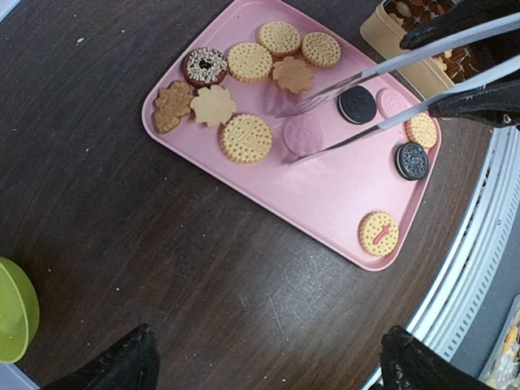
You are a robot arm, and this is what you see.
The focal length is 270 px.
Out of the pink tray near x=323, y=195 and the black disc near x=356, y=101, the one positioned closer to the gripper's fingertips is the pink tray.
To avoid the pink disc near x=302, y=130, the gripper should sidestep left.
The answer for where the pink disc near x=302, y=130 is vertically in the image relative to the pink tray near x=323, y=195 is up.
